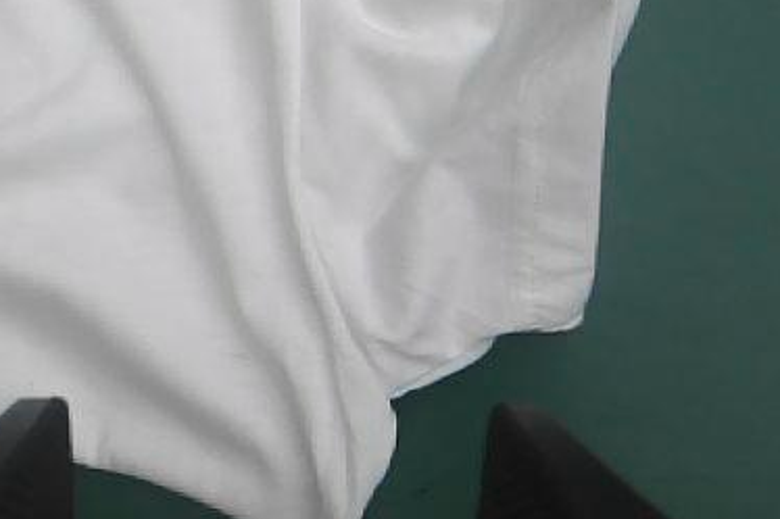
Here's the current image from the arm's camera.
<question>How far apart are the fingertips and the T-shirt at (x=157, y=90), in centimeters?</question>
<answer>Looks like 20.4 cm.</answer>
